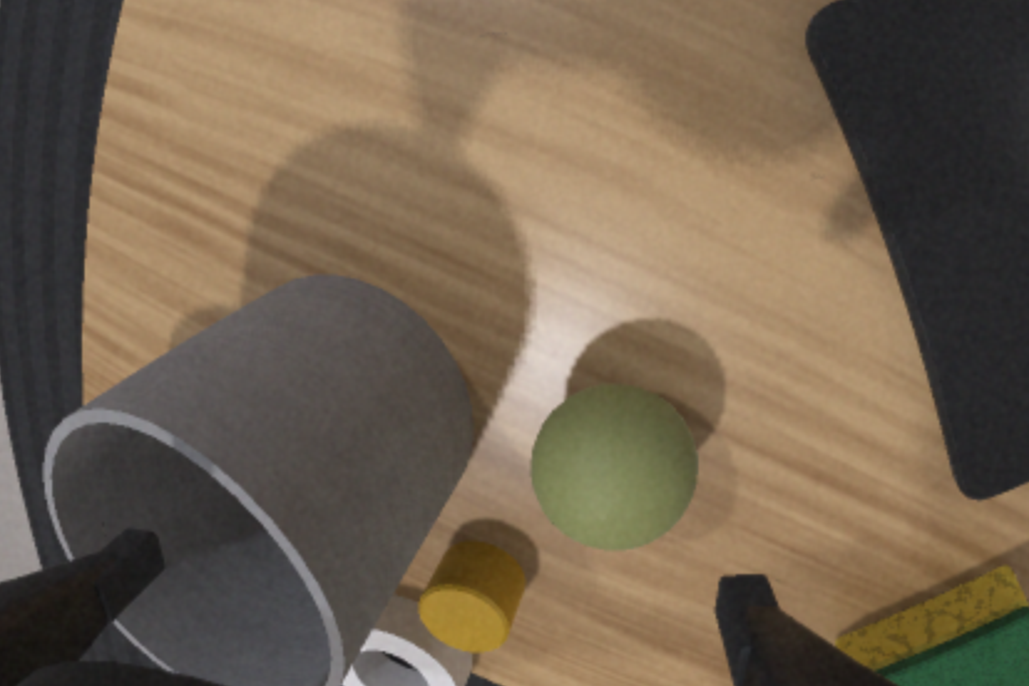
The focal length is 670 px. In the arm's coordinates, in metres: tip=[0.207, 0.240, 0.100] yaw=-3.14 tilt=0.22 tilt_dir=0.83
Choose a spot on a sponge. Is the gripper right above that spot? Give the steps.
Sponge: pixel (970, 662)
Spot straight below the gripper: (543, 352)
Offset right in the picture ≈ 0.141 m
Offset up in the picture ≈ -0.078 m
Picture right, in the arm's axes = (cos(yaw), sin(yaw)) = (cos(-3.14), sin(-3.14)) = (-1.000, -0.002)
Picture up, in the arm's axes = (-sin(yaw), cos(yaw)) = (0.002, -1.000)
Move = offset right * picture right + offset up * picture up = 0.141 * (-1.000, -0.002) + (-0.078) * (0.002, -1.000) = (-0.141, 0.078) m
Goal = tip + move = (0.207, 0.240) + (-0.141, 0.078) = (0.066, 0.318) m
Distance to move = sqrt((-0.141)^2 + 0.078^2) = 0.161 m
Lined up (within 0.02 m)? 0.161 >= 0.02, so no
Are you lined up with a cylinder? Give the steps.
Cylinder: pixel (473, 597)
Spot straight below the gripper: (543, 352)
Offset right in the picture ≈ -0.016 m
Offset up in the picture ≈ -0.072 m
Picture right, in the arm's axes = (cos(yaw), sin(yaw)) = (cos(-3.14), sin(-3.14)) = (-1.000, -0.002)
Picture up, in the arm's axes = (-sin(yaw), cos(yaw)) = (0.002, -1.000)
Move = offset right * picture right + offset up * picture up = -0.016 * (-1.000, -0.002) + (-0.072) * (0.002, -1.000) = (0.016, 0.072) m
Goal = tip + move = (0.207, 0.240) + (0.016, 0.072) = (0.223, 0.312) m
Distance to move = sqrt(0.016^2 + 0.072^2) = 0.074 m
Lined up (within 0.02 m)? 0.074 >= 0.02, so no
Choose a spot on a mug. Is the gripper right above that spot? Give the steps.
Mug: pixel (304, 451)
Spot straight below the gripper: (543, 352)
Offset right in the picture ≈ -0.033 m
Offset up in the picture ≈ 0.005 m (measured in the arm's xy plane; from this camera angle, the point appears below the landing spot)
Picture right, in the arm's axes = (cos(yaw), sin(yaw)) = (cos(-3.14), sin(-3.14)) = (-1.000, -0.002)
Picture up, in the arm's axes = (-sin(yaw), cos(yaw)) = (0.002, -1.000)
Move = offset right * picture right + offset up * picture up = -0.033 * (-1.000, -0.002) + 0.005 * (0.002, -1.000) = (0.033, -0.005) m
Goal = tip + move = (0.207, 0.240) + (0.033, -0.005) = (0.240, 0.235) m
Distance to move = sqrt(0.033^2 + (-0.005)^2) = 0.033 m
Lined up (within 0.02 m)? 0.033 >= 0.02, so no
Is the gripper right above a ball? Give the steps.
Ball: pixel (615, 466)
Spot straight below the gripper: (543, 352)
Offset right in the picture ≈ 0.026 m
Offset up in the picture ≈ -0.009 m
Picture right, in the arm's axes = (cos(yaw), sin(yaw)) = (cos(-3.14), sin(-3.14)) = (-1.000, -0.002)
Picture up, in the arm's axes = (-sin(yaw), cos(yaw)) = (0.002, -1.000)
Move = offset right * picture right + offset up * picture up = 0.026 * (-1.000, -0.002) + (-0.009) * (0.002, -1.000) = (-0.026, 0.009) m
Goal = tip + move = (0.207, 0.240) + (-0.026, 0.009) = (0.181, 0.249) m
Distance to move = sqrt((-0.026)^2 + 0.009^2) = 0.028 m
Lined up (within 0.02 m)? 0.028 >= 0.02, so no
